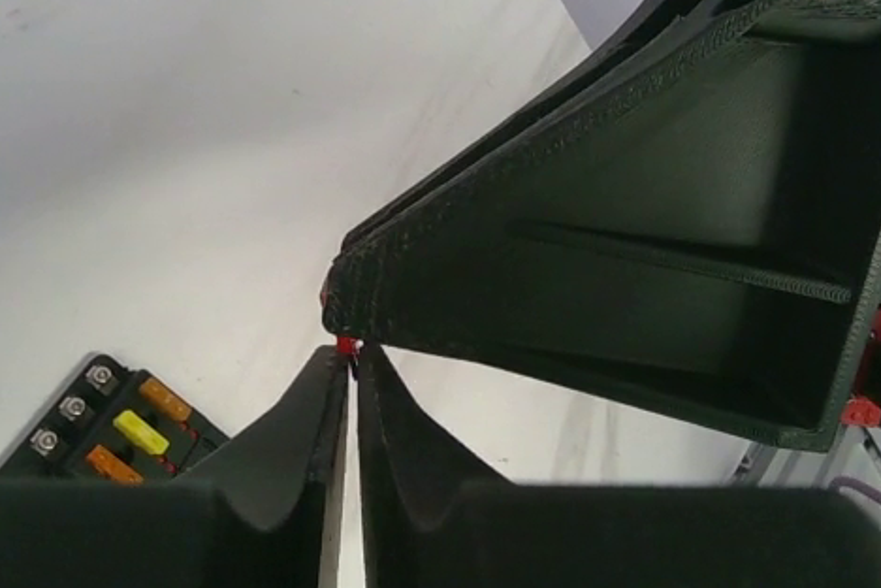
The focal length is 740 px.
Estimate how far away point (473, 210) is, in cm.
11.9
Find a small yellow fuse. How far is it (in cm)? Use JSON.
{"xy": [128, 423], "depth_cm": 24.8}
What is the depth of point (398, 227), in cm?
12.3
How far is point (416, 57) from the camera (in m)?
0.478
